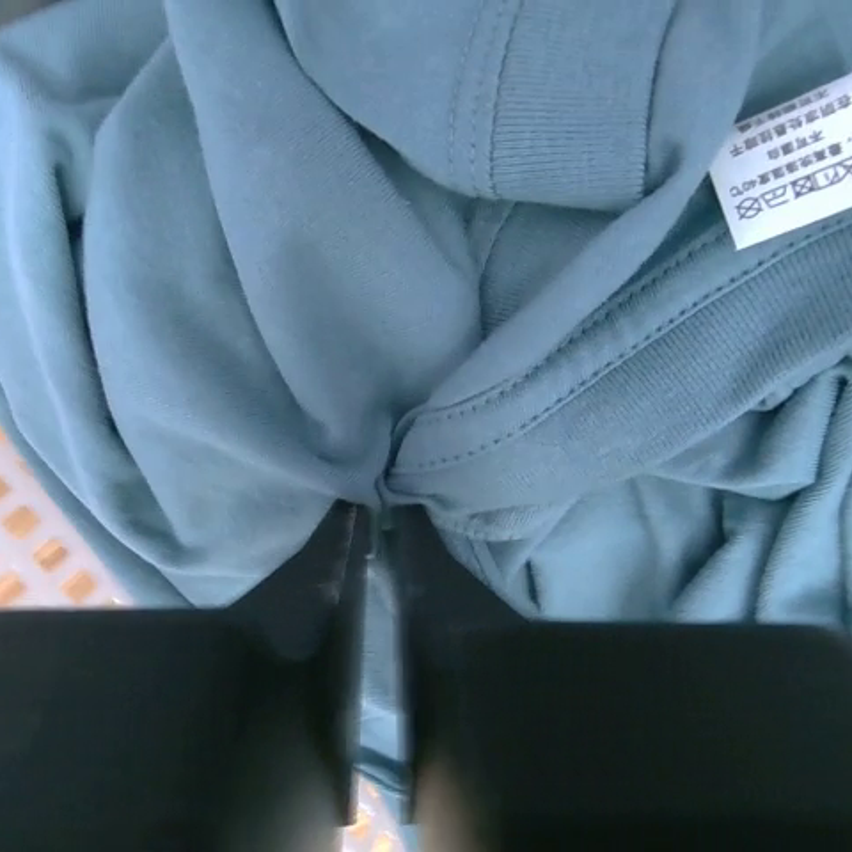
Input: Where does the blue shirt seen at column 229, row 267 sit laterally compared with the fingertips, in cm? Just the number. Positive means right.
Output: -2.6
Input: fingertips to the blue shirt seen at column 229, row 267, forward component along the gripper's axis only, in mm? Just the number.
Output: 20
